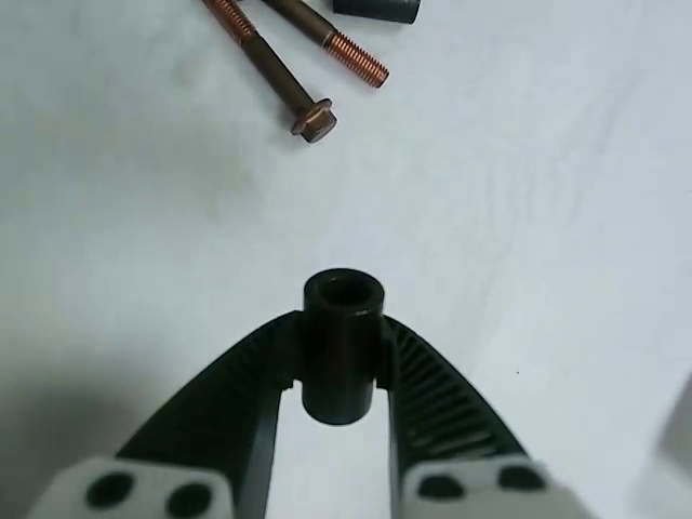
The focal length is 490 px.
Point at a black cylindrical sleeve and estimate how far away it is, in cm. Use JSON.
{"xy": [343, 358], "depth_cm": 12.3}
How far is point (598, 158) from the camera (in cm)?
22.8
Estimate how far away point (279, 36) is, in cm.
20.4
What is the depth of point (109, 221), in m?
0.198
